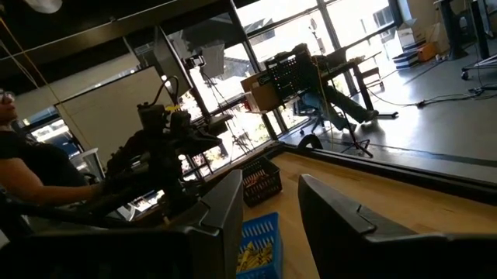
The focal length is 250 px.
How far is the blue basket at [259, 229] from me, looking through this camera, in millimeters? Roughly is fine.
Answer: 398 mm
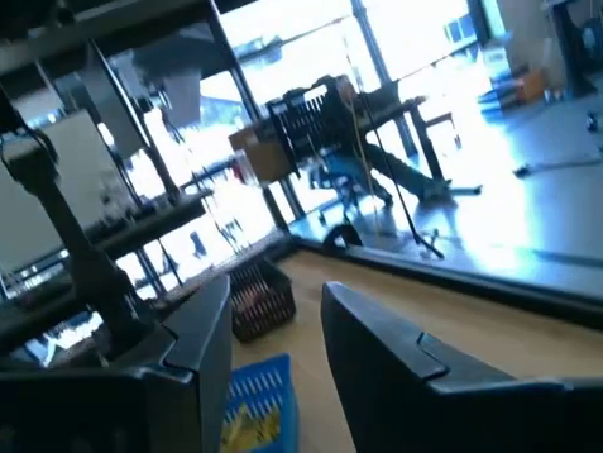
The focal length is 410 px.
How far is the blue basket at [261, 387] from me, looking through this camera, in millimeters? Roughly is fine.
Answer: 391 mm
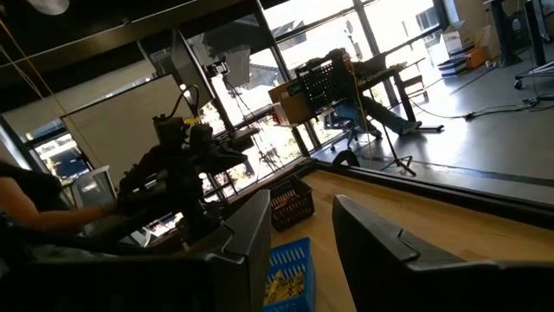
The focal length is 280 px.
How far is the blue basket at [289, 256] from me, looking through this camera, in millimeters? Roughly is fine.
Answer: 398 mm
